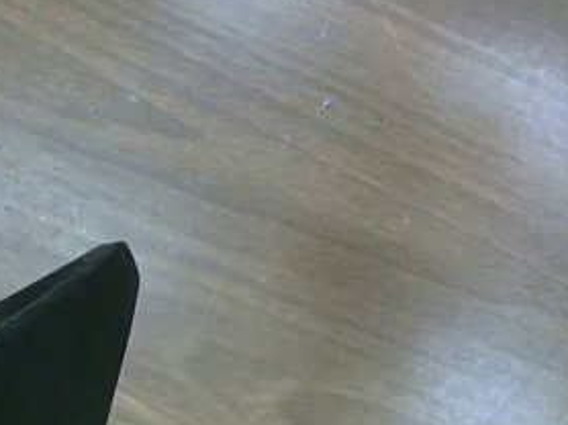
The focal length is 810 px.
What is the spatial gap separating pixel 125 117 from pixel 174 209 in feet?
0.105

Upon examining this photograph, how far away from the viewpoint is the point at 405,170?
24.3cm

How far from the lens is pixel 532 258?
24.2 centimetres

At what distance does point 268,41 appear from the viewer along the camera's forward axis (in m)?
0.243

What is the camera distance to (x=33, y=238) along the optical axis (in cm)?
26.5

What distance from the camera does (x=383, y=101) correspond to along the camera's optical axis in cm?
24.1

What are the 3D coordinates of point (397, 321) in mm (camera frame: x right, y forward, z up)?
(36, 252, -34)

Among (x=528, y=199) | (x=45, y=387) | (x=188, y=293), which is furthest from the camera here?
(x=188, y=293)

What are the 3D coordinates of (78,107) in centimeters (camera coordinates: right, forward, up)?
(-6.3, 25.5, 3.3)

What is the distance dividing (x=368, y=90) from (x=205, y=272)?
0.077 metres

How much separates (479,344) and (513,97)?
0.078 meters

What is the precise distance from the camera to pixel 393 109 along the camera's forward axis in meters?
0.241

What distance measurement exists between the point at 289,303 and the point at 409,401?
0.162 feet

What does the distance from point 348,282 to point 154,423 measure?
7.8 cm

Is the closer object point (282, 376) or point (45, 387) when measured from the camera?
point (45, 387)

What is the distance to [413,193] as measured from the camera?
0.244 metres

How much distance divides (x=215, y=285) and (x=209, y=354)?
0.023 metres

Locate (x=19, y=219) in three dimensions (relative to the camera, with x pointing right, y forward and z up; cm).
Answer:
(-8.2, 26.4, -0.2)

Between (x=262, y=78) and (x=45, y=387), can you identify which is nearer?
(x=45, y=387)

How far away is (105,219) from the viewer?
10.25 inches

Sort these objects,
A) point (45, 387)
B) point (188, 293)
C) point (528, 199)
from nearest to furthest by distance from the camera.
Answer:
point (45, 387) < point (528, 199) < point (188, 293)

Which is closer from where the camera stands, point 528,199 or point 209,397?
point 528,199

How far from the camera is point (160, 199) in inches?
10.10
